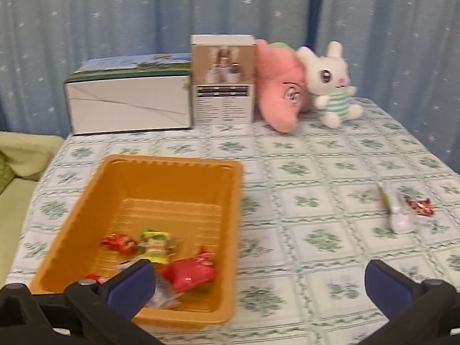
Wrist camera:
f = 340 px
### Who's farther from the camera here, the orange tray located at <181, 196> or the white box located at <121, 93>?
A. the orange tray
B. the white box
B. the white box

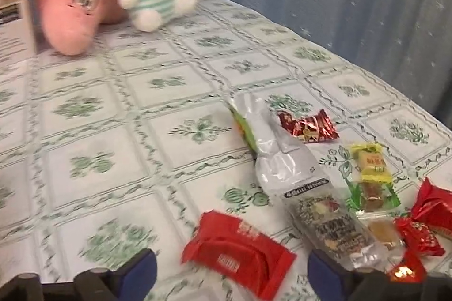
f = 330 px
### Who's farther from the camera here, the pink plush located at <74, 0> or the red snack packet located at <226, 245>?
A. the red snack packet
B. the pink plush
B. the pink plush

